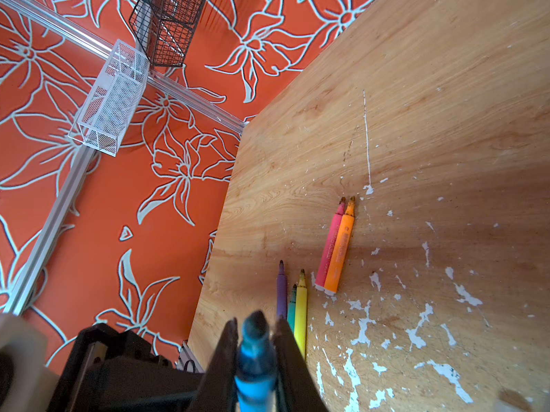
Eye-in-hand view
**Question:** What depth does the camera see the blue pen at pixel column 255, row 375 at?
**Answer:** 6.6 centimetres

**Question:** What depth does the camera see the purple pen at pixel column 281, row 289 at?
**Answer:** 37.9 centimetres

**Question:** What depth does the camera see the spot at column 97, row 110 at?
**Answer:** 54.9 centimetres

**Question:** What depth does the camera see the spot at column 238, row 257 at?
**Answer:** 56.5 centimetres

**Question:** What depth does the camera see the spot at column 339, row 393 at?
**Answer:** 26.1 centimetres

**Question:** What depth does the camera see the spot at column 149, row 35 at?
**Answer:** 58.8 centimetres

